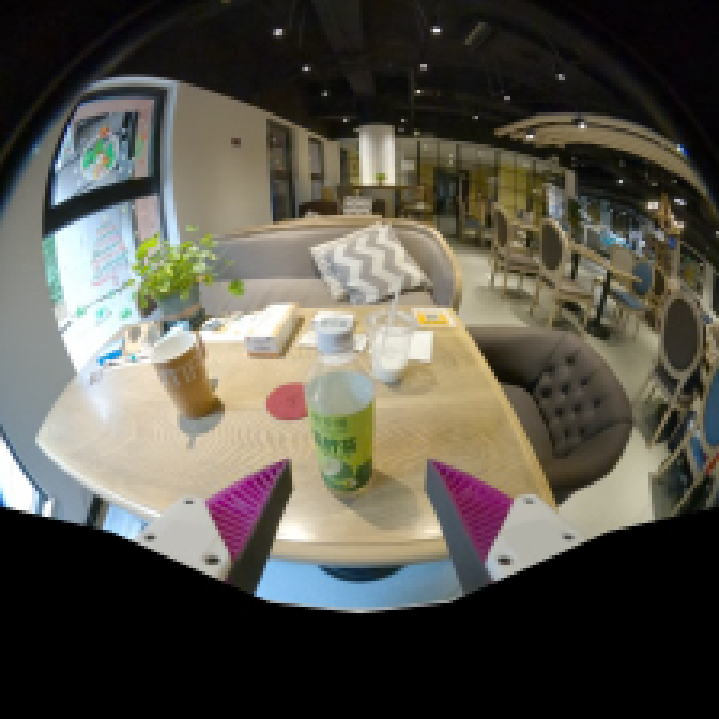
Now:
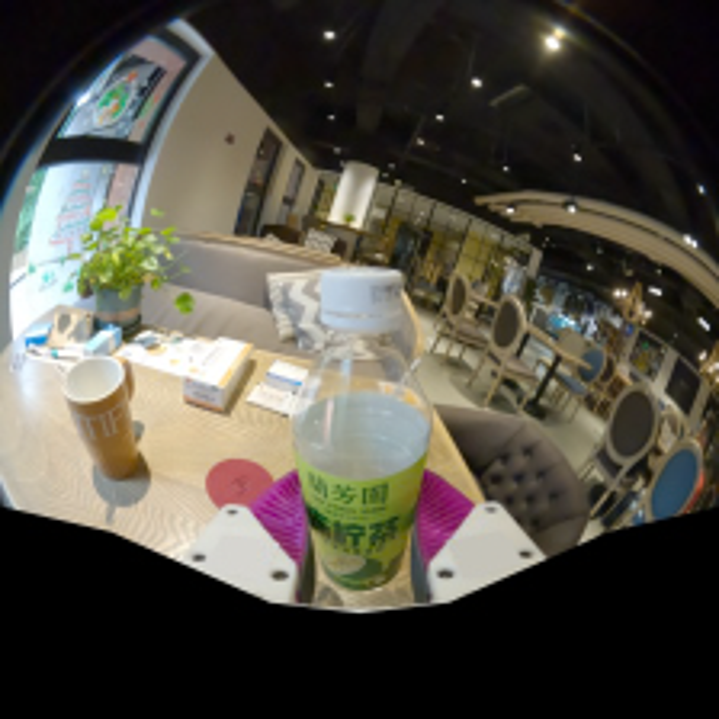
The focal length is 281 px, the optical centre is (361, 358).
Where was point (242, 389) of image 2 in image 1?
[293, 339]
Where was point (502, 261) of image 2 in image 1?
[542, 187]
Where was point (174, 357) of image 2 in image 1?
[237, 329]
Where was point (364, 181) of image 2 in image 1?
[383, 140]
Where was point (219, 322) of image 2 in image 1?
[277, 298]
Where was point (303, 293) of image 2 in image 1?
[345, 256]
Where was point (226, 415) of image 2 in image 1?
[282, 358]
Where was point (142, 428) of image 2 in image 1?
[217, 381]
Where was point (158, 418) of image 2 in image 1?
[229, 372]
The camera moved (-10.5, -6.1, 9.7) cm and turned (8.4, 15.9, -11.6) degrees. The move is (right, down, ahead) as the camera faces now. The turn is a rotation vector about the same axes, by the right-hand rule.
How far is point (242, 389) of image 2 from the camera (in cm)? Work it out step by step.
Match in image 1: (293, 339)
Lens distortion: too large to triangulate
Depth ≈ 46.8 cm
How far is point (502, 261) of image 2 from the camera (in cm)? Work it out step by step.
Match in image 1: (542, 187)
Lens distortion: too large to triangulate
Depth ≈ 597.6 cm
